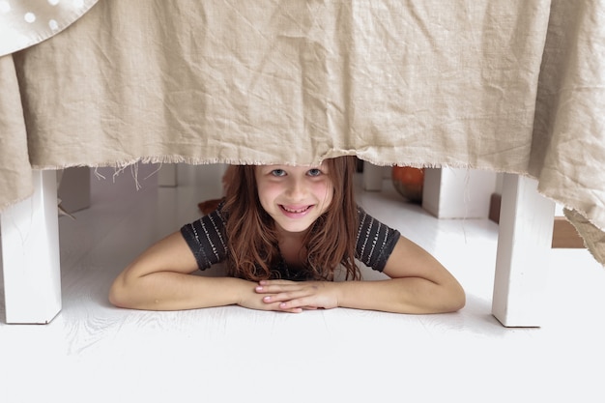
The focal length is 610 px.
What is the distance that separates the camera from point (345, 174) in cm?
117

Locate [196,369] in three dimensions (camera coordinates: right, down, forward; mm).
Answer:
(-149, 237, 854)

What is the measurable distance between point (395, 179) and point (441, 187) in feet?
1.25

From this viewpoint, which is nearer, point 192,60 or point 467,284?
point 192,60

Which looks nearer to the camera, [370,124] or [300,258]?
[370,124]

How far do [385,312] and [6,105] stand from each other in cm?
70

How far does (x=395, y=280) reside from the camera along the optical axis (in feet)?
3.70

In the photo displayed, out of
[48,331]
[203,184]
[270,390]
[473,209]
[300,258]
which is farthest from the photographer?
[203,184]

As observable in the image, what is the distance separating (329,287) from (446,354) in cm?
26

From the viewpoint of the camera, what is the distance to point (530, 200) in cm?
101

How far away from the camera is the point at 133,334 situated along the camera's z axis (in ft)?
3.19

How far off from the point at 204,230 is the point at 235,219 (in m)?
0.06

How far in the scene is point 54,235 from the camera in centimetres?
103

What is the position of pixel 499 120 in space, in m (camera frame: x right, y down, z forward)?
(0.29, -0.12, 0.90)

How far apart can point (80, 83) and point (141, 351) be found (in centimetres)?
40

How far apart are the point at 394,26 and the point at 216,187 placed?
1828 mm

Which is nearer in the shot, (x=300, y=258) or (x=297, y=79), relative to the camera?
(x=297, y=79)

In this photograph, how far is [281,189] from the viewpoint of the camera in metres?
1.08

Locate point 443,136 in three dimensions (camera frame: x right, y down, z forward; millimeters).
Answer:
(208, -96, 899)

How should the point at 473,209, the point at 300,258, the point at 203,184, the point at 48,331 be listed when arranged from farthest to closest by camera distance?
the point at 203,184 > the point at 473,209 > the point at 300,258 > the point at 48,331

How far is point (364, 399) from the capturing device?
2.56 ft

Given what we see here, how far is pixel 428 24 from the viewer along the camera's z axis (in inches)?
33.9

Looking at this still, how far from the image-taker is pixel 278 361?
89cm
